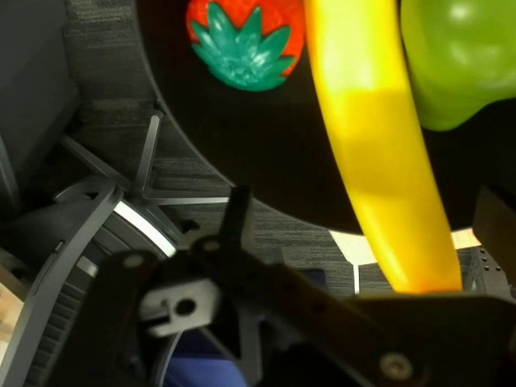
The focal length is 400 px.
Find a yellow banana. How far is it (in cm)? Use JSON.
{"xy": [354, 42], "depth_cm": 15.0}
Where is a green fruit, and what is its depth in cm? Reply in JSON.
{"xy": [496, 42], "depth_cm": 12.3}
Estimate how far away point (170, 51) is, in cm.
15.9
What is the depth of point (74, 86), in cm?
126.4
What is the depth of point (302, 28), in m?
0.165
